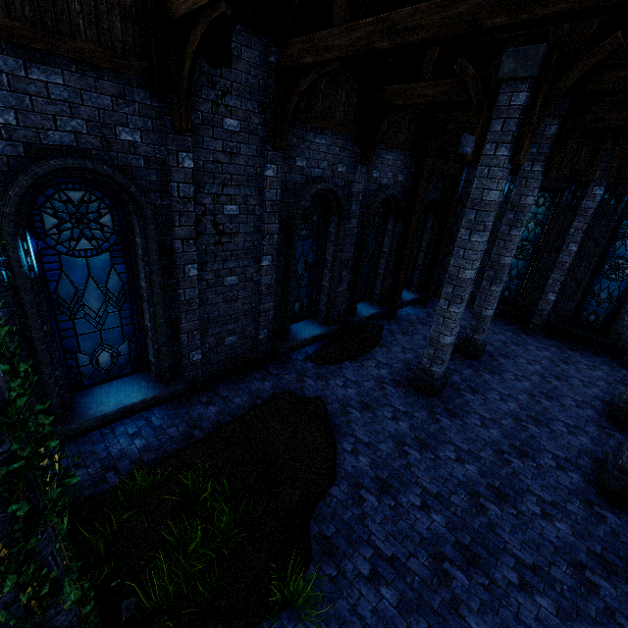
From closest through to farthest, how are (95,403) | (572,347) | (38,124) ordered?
(38,124), (95,403), (572,347)

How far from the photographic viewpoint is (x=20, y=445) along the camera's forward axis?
5.73 feet

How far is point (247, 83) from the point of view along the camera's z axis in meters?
5.71

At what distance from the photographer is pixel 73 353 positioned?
18.4 feet

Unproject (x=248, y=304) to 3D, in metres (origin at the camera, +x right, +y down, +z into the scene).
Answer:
(-1.57, -0.22, 7.55)

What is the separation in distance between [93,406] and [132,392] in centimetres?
65

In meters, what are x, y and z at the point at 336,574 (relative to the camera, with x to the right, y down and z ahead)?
(0.30, 3.52, 4.24)

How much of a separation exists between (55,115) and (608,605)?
32.4ft

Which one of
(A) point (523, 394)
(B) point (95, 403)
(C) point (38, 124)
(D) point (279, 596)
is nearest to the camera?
(D) point (279, 596)

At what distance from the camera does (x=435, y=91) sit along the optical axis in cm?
680

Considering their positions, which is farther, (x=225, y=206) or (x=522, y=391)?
(x=522, y=391)

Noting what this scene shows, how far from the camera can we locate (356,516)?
16.4 ft

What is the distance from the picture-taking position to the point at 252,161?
249 inches

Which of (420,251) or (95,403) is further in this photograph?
(420,251)

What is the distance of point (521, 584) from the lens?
14.3ft

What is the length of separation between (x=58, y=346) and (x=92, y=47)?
4.51 m

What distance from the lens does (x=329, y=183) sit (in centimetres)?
802

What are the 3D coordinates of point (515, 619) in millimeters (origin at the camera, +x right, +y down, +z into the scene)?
(2567, 3892, 3998)

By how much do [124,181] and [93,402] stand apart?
396 centimetres

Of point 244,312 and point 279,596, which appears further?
point 244,312

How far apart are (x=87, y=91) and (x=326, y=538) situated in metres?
7.13

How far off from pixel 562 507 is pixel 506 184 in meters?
11.6

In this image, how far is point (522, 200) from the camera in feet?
27.6
